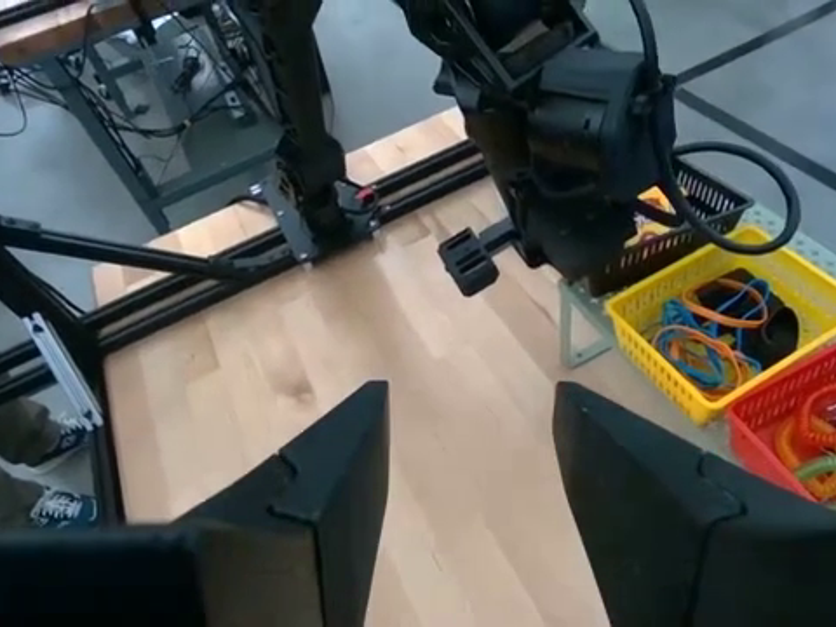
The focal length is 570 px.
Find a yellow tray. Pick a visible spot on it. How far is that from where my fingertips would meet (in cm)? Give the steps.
Where the fingertips would meet: at (480, 407), depth: about 10.9 cm
Yellow tray: at (829, 307), depth: about 43.3 cm
Ahead = object depth - fingertip depth = 43.3 - 10.9 = 32.4 cm
Right of the fingertips: about 30.1 cm
Down from the fingertips: about -2.1 cm
Distance = sqrt(ahead^2 + right^2 + down^2) = sqrt(32.4^2 + 30.1^2 + (-2.1)^2) = 44.3 cm
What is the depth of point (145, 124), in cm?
239.3
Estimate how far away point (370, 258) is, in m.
0.787
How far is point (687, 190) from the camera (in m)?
0.541
